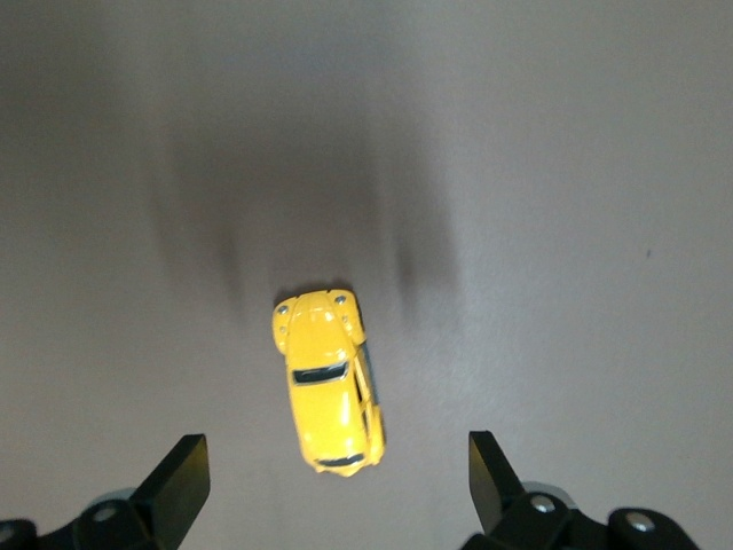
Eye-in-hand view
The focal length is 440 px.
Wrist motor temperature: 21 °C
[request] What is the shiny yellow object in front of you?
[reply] It is a small toy car.
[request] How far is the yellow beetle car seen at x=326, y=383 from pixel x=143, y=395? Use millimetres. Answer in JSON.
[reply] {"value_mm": 121}
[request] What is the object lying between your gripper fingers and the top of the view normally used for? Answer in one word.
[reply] Playing
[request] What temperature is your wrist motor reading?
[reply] My wrist motor is reading 21 °C.
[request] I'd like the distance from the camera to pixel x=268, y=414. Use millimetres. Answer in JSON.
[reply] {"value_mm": 255}
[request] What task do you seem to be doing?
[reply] I seem to be reaching with my open gripper to pick up the object below, or I may have just released it.
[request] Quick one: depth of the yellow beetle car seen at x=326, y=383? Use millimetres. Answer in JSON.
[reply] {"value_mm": 212}
